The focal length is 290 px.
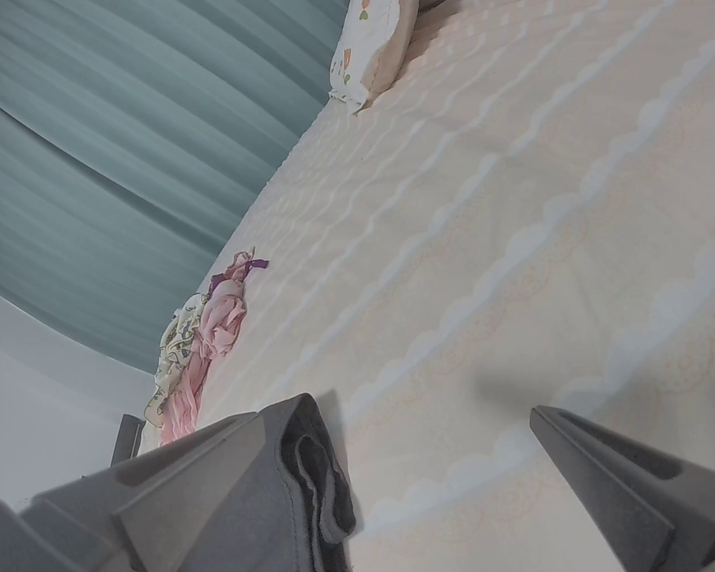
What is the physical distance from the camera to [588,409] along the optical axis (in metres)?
0.09

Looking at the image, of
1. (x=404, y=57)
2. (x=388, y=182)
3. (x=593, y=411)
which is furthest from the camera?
(x=404, y=57)

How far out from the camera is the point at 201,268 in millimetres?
1862

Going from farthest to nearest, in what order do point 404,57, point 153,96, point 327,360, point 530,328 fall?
point 153,96 → point 404,57 → point 327,360 → point 530,328

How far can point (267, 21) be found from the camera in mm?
1048

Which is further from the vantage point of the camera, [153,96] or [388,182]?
[153,96]

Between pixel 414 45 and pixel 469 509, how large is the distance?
713mm

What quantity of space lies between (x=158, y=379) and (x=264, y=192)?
0.82m

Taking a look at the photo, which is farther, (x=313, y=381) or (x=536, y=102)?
(x=313, y=381)

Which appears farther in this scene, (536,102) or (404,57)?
(404,57)

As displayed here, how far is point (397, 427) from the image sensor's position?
16.1cm

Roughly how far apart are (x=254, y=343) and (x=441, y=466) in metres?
0.34

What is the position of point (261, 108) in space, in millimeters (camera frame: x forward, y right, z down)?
(1316, -508, -890)

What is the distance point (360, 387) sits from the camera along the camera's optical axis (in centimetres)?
20.3

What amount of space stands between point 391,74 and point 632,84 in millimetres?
472

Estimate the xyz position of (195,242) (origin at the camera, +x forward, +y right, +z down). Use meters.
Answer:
(1.733, -1.032, -0.264)

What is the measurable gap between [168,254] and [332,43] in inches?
62.22

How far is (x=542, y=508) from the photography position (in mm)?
83

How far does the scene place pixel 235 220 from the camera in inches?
66.42

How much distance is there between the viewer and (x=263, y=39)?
1100 mm

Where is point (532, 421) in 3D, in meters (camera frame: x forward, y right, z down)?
(0.084, 0.058, 0.047)

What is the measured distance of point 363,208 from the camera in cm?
32.1

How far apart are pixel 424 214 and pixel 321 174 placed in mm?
360
